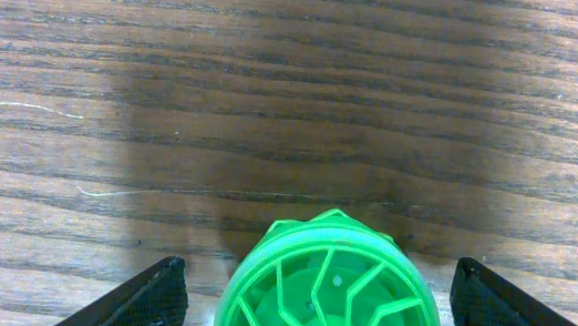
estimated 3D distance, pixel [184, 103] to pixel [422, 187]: 7.0 cm
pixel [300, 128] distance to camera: 9.9 cm
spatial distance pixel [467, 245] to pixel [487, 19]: 6.4 cm
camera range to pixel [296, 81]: 9.7 cm
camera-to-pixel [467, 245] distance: 10.1 cm
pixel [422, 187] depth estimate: 10.0 cm
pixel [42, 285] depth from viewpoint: 10.8 cm
